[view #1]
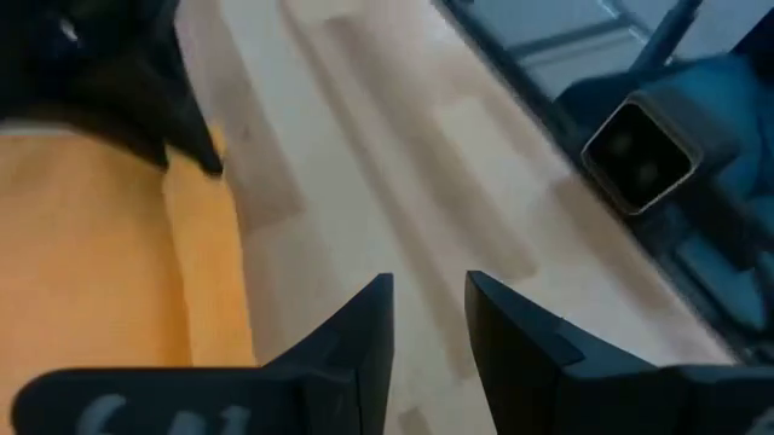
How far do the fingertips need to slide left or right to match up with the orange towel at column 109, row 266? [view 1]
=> Left: 12.8 centimetres
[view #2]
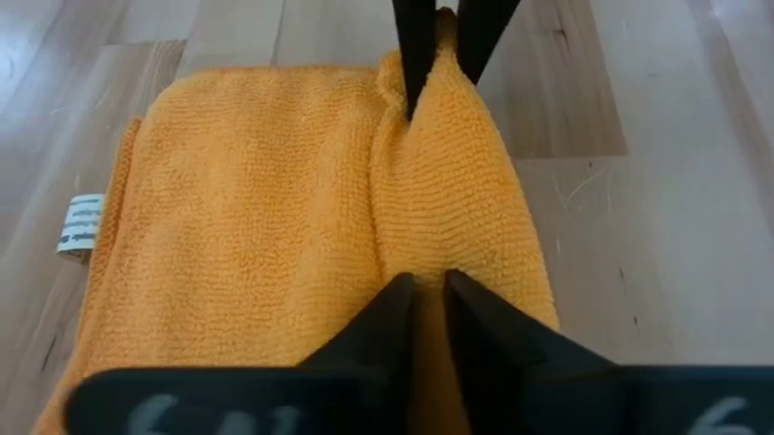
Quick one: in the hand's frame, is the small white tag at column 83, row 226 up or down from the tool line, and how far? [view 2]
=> Up: 1.1 centimetres
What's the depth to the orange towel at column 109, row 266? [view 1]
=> 16.2 centimetres
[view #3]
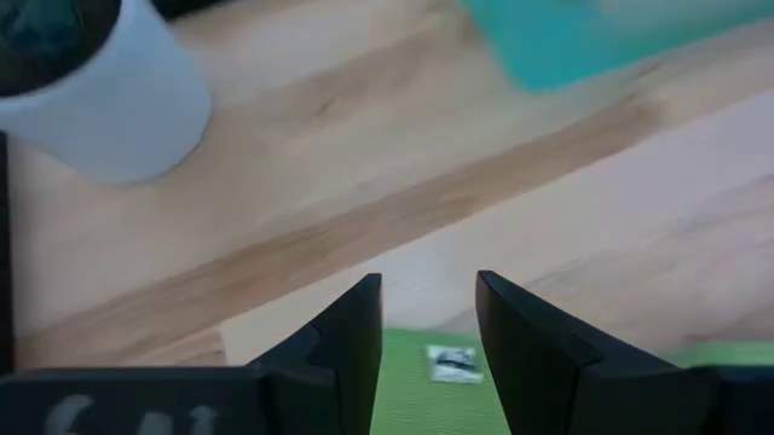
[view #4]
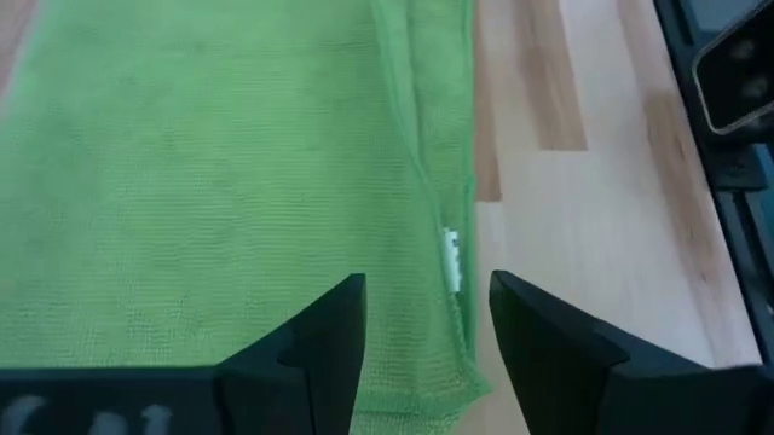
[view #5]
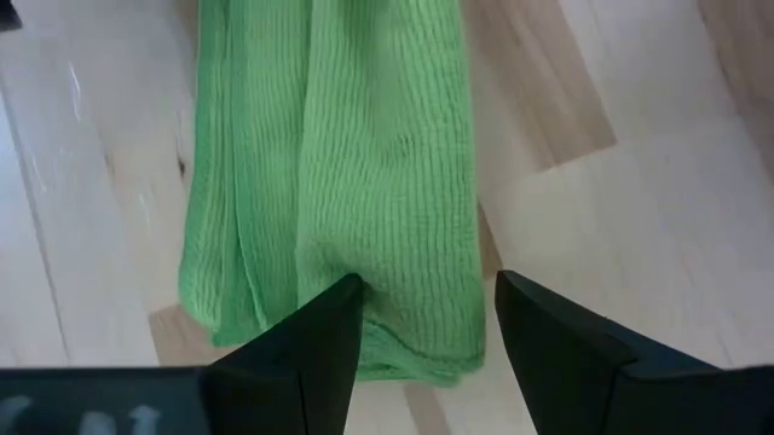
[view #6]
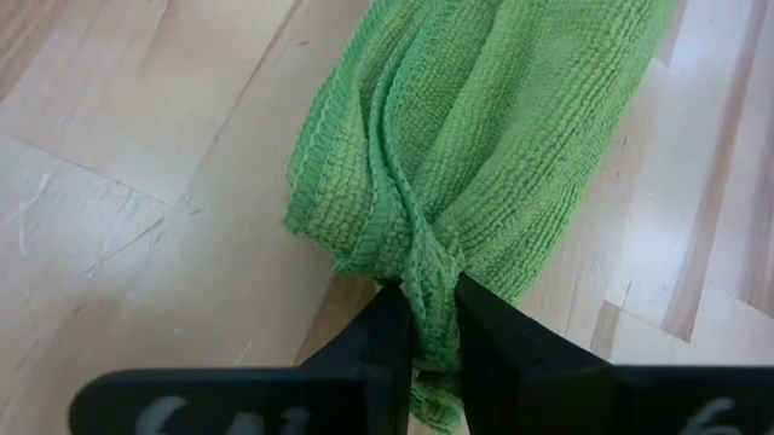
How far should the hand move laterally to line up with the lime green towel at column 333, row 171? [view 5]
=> Left: 2.7 centimetres
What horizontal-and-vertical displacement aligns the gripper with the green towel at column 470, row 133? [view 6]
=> Right: 1.3 centimetres; up: 4.1 centimetres
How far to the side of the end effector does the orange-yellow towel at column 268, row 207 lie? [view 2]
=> Left: 4.7 centimetres
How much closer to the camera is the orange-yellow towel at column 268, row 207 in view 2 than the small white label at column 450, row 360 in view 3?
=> 5.3 centimetres
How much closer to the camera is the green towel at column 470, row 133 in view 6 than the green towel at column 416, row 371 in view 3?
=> 5.7 centimetres
